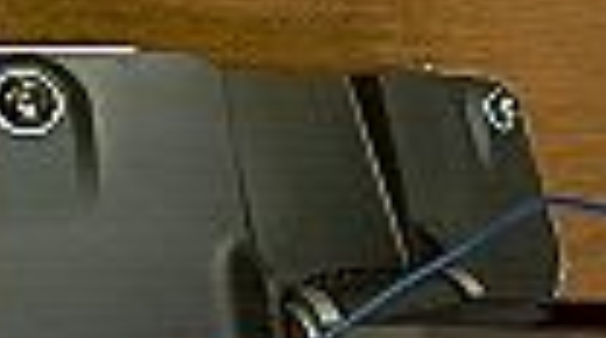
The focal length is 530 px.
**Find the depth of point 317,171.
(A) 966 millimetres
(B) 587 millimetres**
(B) 587 millimetres

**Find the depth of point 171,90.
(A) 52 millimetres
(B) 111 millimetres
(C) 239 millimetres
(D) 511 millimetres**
(D) 511 millimetres

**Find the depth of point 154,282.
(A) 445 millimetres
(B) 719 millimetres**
(A) 445 millimetres

